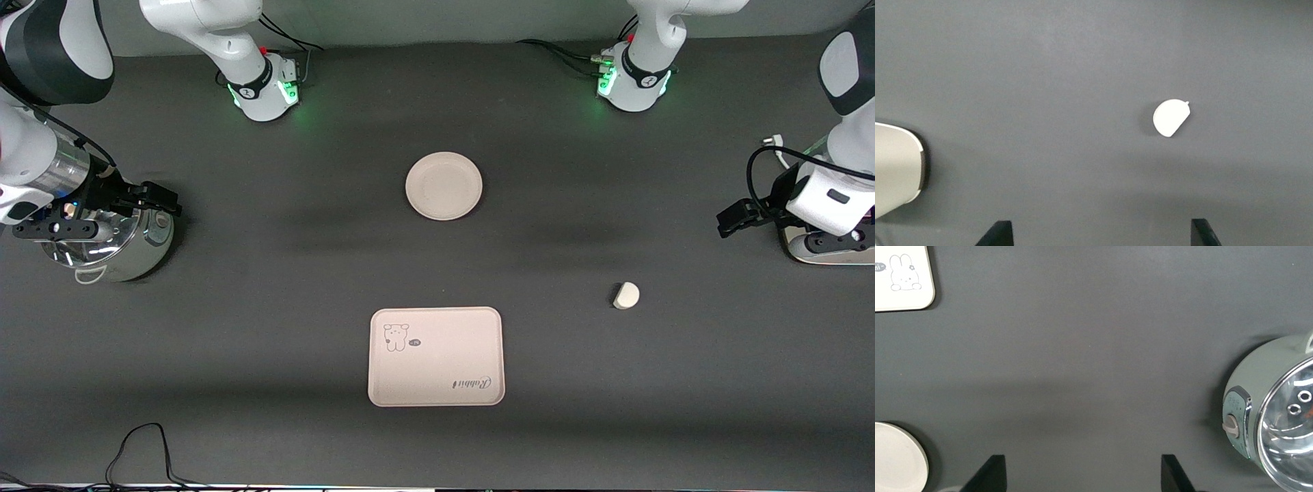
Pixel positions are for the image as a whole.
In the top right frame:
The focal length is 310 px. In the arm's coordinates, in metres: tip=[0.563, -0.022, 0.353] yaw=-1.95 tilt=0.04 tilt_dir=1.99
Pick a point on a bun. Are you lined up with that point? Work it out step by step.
Bun: at (1170, 117)
Where the gripper would land: (1122, 135)
Error right in the image ≈ 0.078 m
Error up in the image ≈ 0.033 m
Image right, in the arm's axes = (cos(yaw), sin(yaw)) = (cos(-1.95), sin(-1.95)) = (-0.370, -0.929)
Image up, in the arm's axes = (-sin(yaw), cos(yaw)) = (0.929, -0.370)
Move = error right × image right + error up × image up = 0.078 × (-0.370, -0.929) + 0.033 × (0.929, -0.370) = (0.002, -0.085) m
Target = tip + move = (0.563, -0.022) + (0.002, -0.085) = (0.565, -0.107) m
Length of the move = √(0.002² + (-0.085)²) = 0.085 m
Lined up (within 0.02 m)? 0.085 ≥ 0.02, so no
